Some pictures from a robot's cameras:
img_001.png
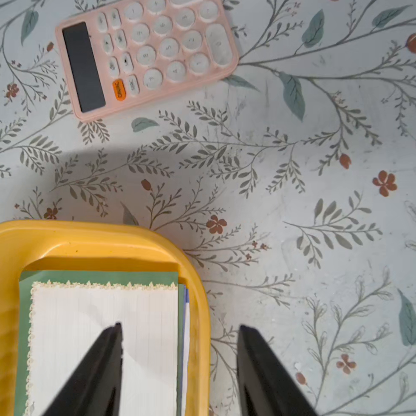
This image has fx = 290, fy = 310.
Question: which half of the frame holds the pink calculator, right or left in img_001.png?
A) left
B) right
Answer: A

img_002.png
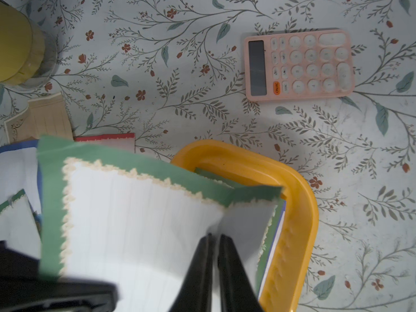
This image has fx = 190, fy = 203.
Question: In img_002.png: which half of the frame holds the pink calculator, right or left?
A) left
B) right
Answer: B

